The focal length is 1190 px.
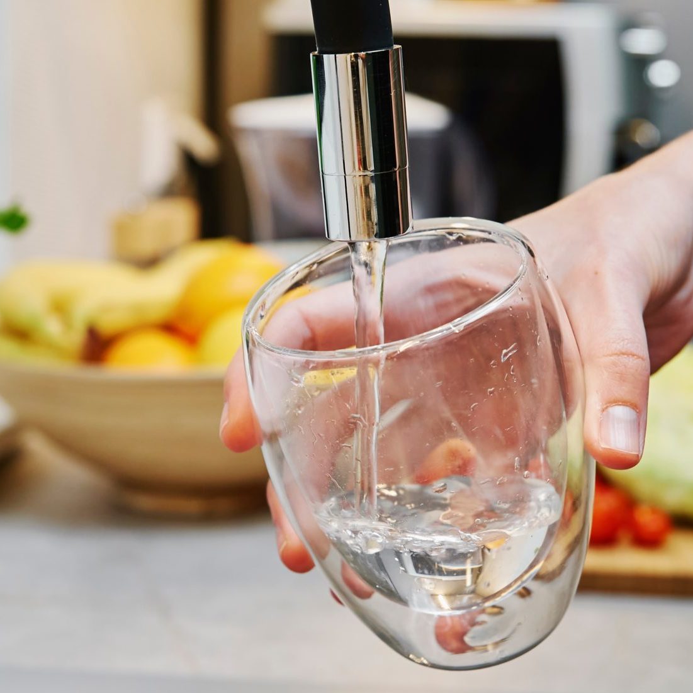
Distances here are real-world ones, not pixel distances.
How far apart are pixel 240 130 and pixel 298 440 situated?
236cm

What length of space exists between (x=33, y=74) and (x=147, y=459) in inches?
24.5

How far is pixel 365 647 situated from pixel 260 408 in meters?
0.33

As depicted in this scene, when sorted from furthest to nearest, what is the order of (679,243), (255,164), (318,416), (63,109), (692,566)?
(255,164) → (63,109) → (692,566) → (679,243) → (318,416)

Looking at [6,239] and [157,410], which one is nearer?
[157,410]

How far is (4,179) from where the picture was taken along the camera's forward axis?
45.4 inches

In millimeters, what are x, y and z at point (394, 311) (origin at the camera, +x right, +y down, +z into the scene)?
(17, -13, 428)

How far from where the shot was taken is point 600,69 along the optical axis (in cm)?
264

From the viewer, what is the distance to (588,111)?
2570 millimetres

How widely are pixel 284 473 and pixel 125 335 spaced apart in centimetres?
53

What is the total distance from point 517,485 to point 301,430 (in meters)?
0.07

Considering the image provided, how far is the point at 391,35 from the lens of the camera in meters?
0.31

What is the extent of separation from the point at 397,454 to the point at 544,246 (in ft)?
0.52

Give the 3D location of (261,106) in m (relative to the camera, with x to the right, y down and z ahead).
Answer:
(-0.19, -0.53, 2.65)

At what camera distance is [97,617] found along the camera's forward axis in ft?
2.23

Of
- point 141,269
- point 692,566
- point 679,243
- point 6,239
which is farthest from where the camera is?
point 141,269

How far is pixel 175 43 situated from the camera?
8.36 ft

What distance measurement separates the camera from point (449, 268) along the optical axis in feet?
1.33

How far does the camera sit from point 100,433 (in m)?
0.81

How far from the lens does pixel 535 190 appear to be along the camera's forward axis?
265 cm

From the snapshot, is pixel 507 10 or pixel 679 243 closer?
pixel 679 243

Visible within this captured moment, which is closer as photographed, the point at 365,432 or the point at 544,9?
the point at 365,432

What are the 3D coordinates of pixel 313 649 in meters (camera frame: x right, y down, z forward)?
(-0.02, 0.16, 0.64)
